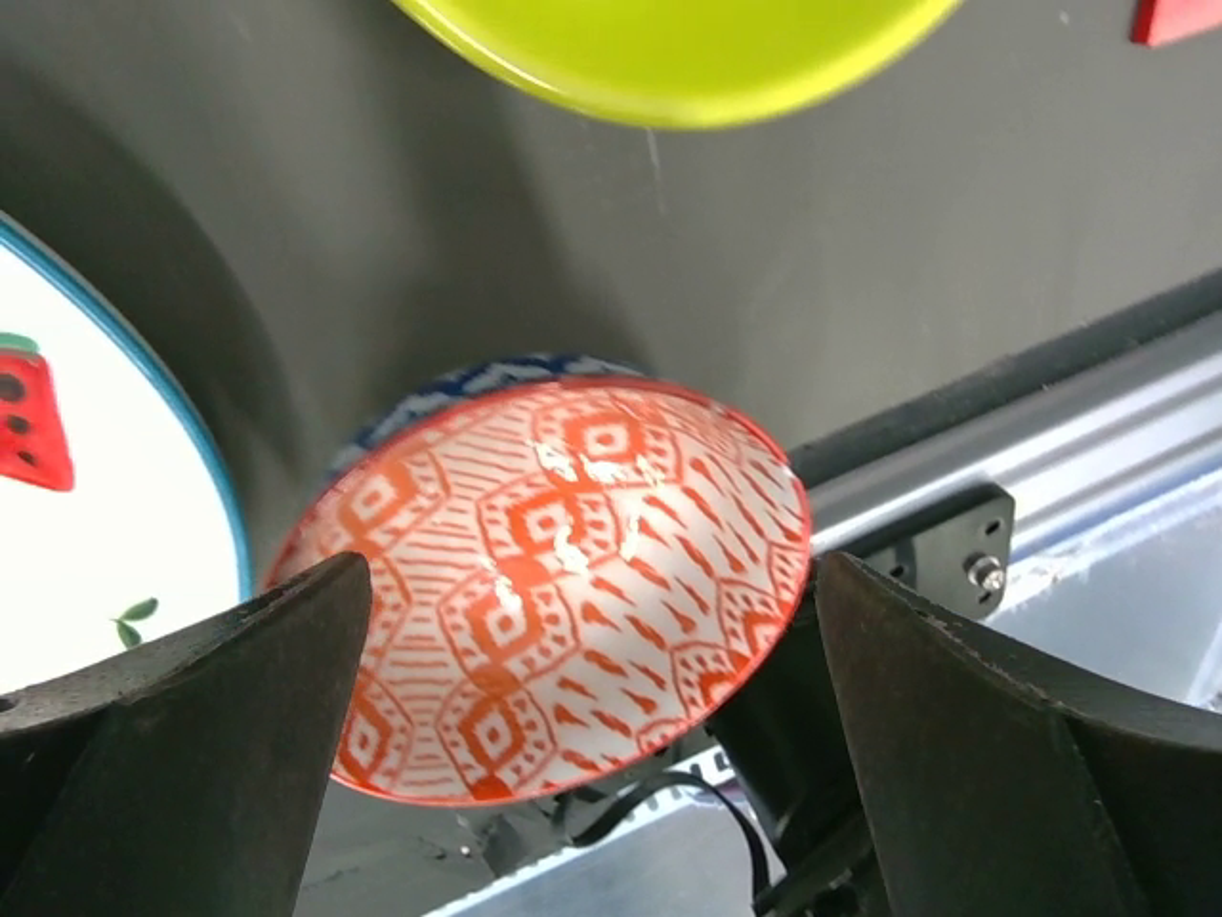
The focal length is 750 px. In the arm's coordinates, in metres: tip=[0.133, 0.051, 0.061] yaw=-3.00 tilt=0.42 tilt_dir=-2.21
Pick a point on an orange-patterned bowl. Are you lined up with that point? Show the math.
Orange-patterned bowl: pixel (587, 545)
Going straight down, the gripper lands at: (546, 464)
Error right in the picture ≈ 0.009 m
Error up in the picture ≈ -0.023 m
Picture right, in the arm's axes = (cos(yaw), sin(yaw)) = (cos(-3.00), sin(-3.00)) = (-0.990, -0.141)
Picture up, in the arm's axes = (-sin(yaw), cos(yaw)) = (0.141, -0.990)
Move = error right · picture right + error up · picture up = 0.009 · (-0.990, -0.141) + (-0.023) · (0.141, -0.990) = (-0.012, 0.022) m
Goal = tip + move = (0.133, 0.051) + (-0.012, 0.022) = (0.121, 0.073) m
Distance to move = √((-0.012)² + 0.022²) = 0.025 m
Lined up (within 0.02 m)? 0.025 ≥ 0.02, so no
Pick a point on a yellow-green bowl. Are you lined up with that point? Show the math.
Yellow-green bowl: pixel (634, 62)
Going straight down, the gripper lands at: (546, 464)
Error right in the picture ≈ 0.005 m
Error up in the picture ≈ 0.089 m
Picture right, in the arm's axes = (cos(yaw), sin(yaw)) = (cos(-3.00), sin(-3.00)) = (-0.990, -0.141)
Picture up, in the arm's axes = (-sin(yaw), cos(yaw)) = (0.141, -0.990)
Move = error right · picture right + error up · picture up = 0.005 · (-0.990, -0.141) + 0.089 · (0.141, -0.990) = (0.008, -0.089) m
Goal = tip + move = (0.133, 0.051) + (0.008, -0.089) = (0.141, -0.038) m
Distance to move = √(0.008² + (-0.089)²) = 0.089 m
Lined up (within 0.02 m)? 0.089 ≥ 0.02, so no
